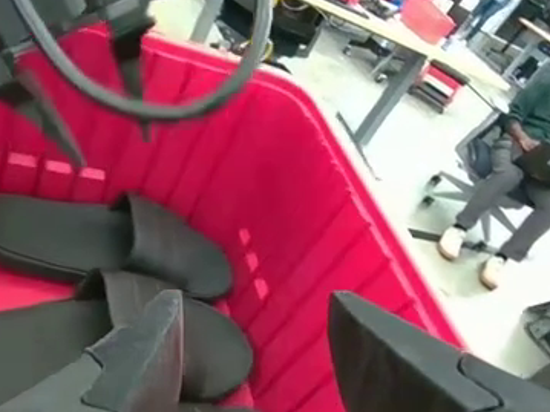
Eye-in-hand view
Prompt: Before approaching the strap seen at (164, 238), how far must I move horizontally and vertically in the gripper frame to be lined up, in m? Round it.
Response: left: 0.05; down: 0.11

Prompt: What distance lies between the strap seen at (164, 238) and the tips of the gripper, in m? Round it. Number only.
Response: 0.34

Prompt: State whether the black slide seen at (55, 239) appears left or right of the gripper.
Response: left

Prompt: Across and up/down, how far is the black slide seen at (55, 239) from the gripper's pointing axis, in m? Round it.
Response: left: 0.14; down: 0.11

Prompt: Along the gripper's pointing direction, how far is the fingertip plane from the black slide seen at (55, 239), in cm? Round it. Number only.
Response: 30

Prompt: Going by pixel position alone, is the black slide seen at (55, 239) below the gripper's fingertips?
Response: no

